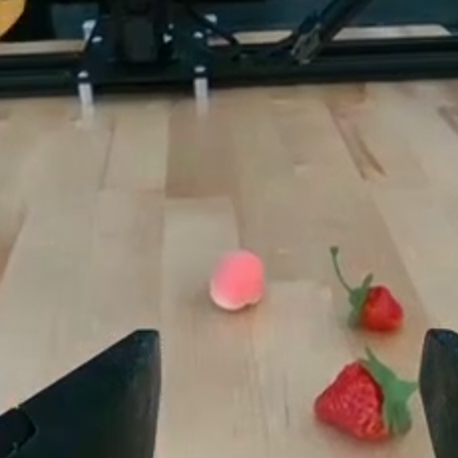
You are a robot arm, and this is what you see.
> Suppose someone mistakenly exchanged the positions of the pink ball and the strawberry @ column 357, row 397. Would the strawberry @ column 357, row 397 end up on the right or left of the pink ball from this camera's view?
left
> Scanning this photo from bottom to top, which of the pink ball or the strawberry @ column 357, row 397 do you reach last?
the pink ball
> Which side of the pink ball is the inner side, facing the strawberry @ column 357, row 397, in the image, right or left?
right
> Printing this photo line by line beginning at the top, would the strawberry @ column 357, row 397 start printing later than the pink ball?
yes
